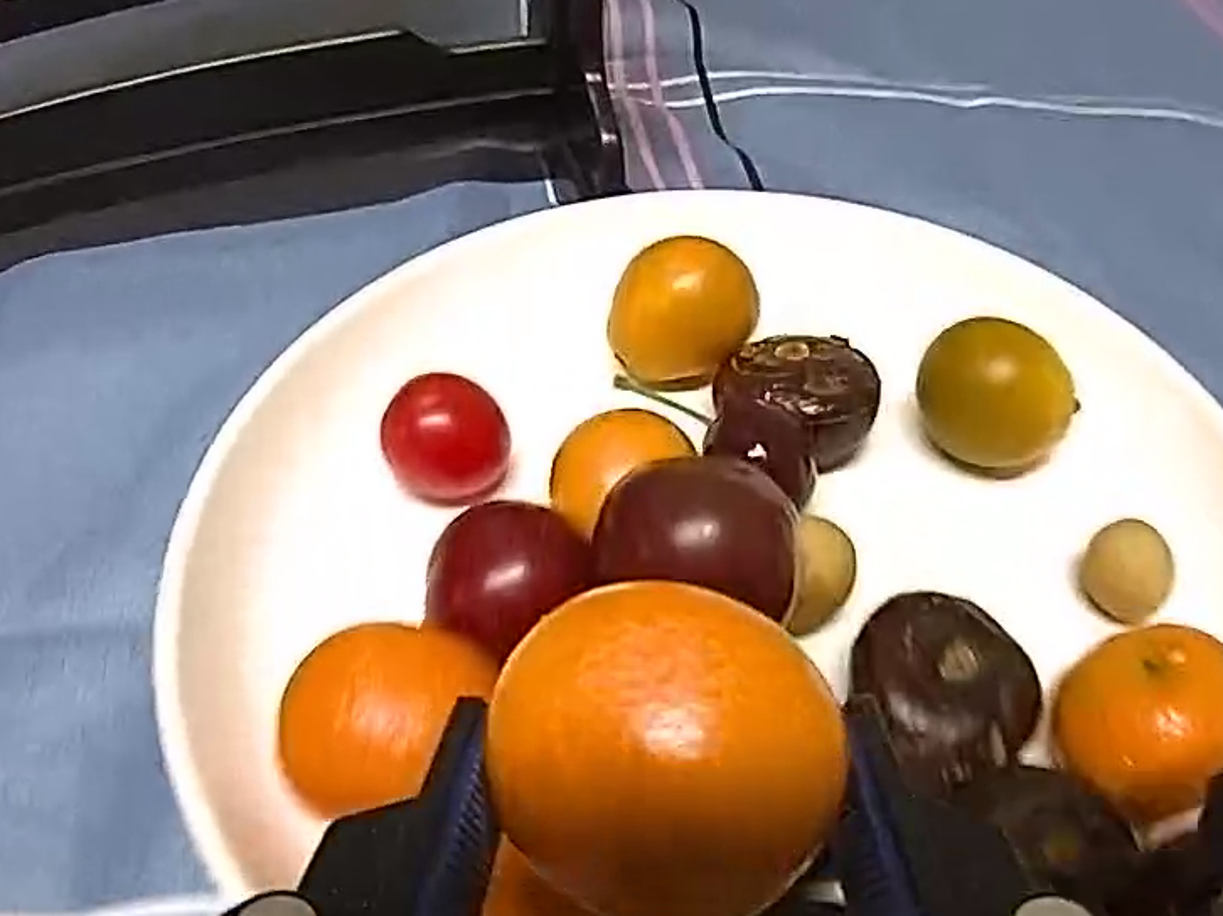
Find the true width of the orange at (667, 761). I need it in centimetres.
3.7cm
Distance from camera: which is greater, the orange at (667, 761) or the white plate?
the white plate
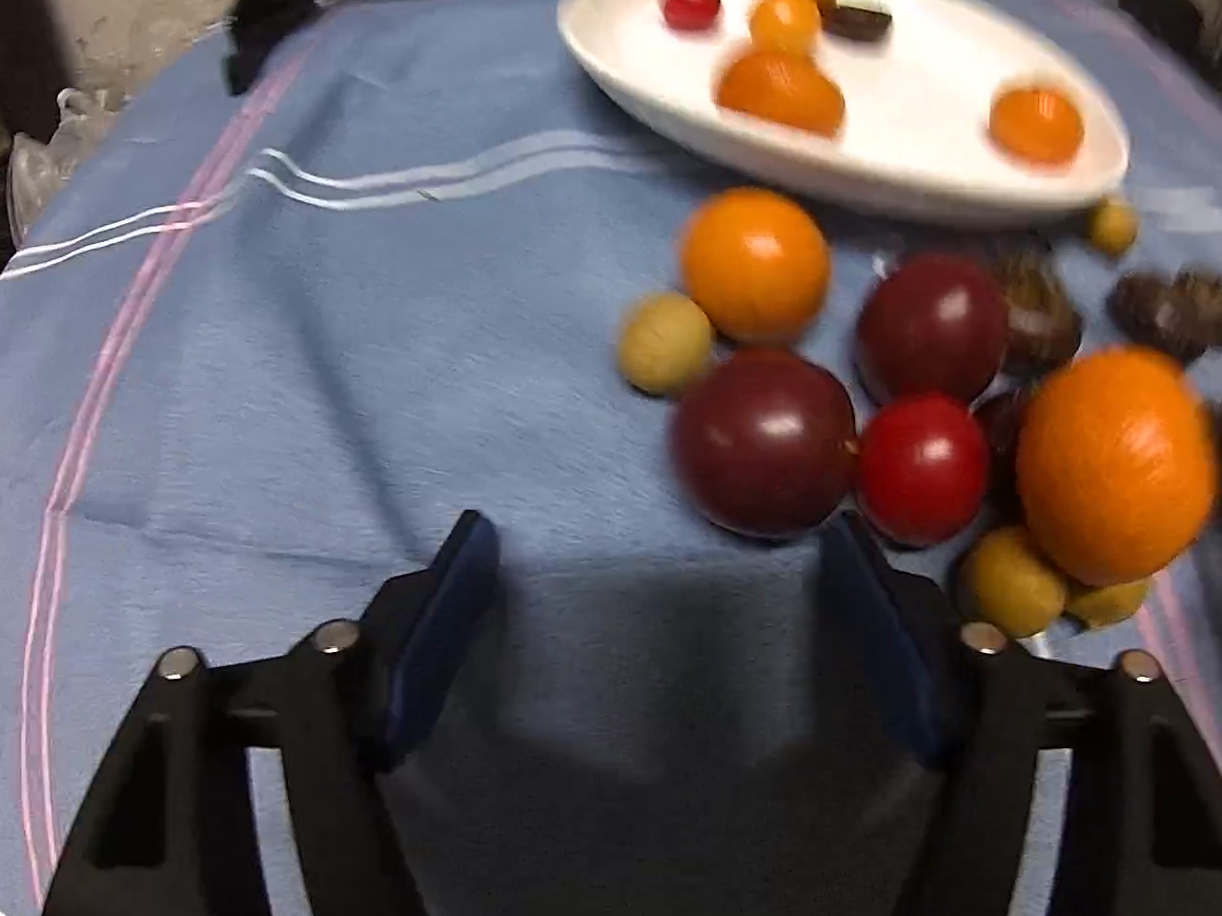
Find the true width of the smaller orange at (751, 253). I need it in centimetres.
3.5cm
Distance from camera: which is greater, the red tomato at (921, 477) or the dull orange fruit at (1117, 472)?
the red tomato
